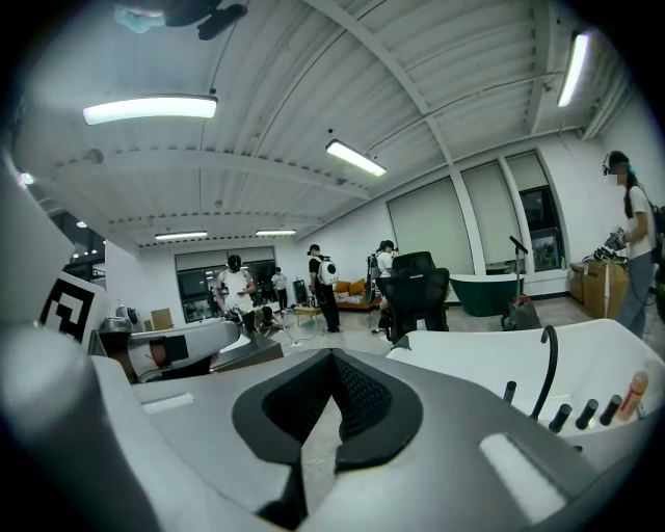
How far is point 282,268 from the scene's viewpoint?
527.9 centimetres

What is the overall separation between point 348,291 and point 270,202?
9.847 ft

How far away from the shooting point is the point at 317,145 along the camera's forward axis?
1.833 meters

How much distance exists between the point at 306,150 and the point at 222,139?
42.97 inches

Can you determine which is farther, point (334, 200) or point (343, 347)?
point (334, 200)

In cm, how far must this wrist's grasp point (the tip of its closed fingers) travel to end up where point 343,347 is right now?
228.9

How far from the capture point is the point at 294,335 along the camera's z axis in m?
2.929

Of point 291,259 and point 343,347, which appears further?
point 291,259

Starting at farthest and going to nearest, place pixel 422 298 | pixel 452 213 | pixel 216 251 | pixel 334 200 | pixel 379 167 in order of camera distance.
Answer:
pixel 216 251 → pixel 334 200 → pixel 452 213 → pixel 379 167 → pixel 422 298

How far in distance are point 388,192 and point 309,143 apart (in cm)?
232.6

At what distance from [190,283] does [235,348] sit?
15.367 feet

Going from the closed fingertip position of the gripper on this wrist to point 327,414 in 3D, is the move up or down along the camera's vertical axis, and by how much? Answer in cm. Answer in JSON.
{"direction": "down", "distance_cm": 110.4}

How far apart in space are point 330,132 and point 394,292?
2030 millimetres

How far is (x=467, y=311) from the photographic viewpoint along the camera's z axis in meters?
2.049

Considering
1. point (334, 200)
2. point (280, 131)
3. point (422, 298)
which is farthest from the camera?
point (334, 200)

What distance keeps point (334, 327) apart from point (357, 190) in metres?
2.877

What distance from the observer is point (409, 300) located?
3.532 feet

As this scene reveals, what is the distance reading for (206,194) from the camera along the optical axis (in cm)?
213.1

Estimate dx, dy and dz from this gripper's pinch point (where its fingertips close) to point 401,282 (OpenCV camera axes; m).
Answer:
(0.495, 0.043, 0.945)

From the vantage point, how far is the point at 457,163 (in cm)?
218.3

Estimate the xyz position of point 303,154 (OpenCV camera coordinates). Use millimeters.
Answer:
(-417, -1655, 1944)

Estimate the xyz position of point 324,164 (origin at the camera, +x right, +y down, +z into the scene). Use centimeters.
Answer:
(-13.3, -171.1, 228.9)

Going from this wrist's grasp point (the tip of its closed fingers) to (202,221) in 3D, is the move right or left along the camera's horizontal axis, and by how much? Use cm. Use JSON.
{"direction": "left", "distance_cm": 282.4}

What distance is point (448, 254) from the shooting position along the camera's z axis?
269.5 cm

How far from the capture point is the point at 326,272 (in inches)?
100.30

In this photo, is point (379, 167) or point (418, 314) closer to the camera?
point (418, 314)

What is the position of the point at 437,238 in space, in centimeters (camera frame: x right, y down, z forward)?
(214.5, -61.6, 280.7)
